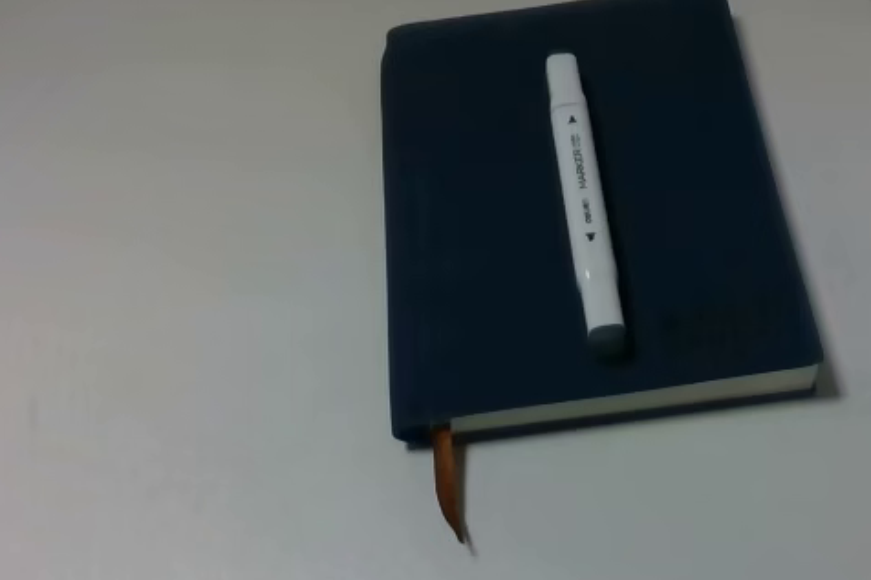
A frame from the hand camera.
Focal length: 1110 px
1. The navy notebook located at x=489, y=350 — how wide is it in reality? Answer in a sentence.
The true width of the navy notebook located at x=489, y=350 is 154 mm.
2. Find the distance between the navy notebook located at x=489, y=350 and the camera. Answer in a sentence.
The navy notebook located at x=489, y=350 appears at a camera distance of 404 mm.
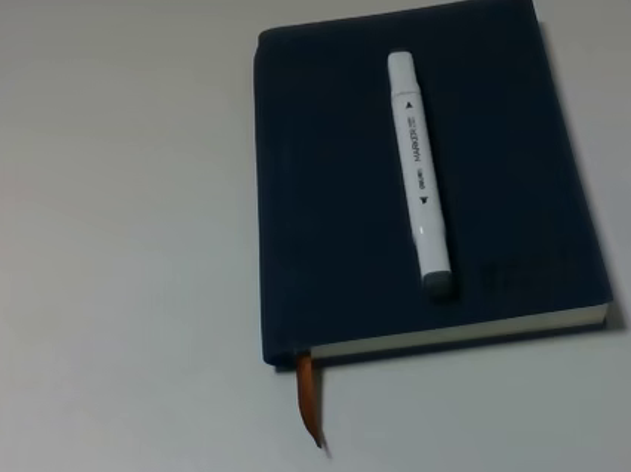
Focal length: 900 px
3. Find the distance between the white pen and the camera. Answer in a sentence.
The white pen appears at a camera distance of 410 mm.
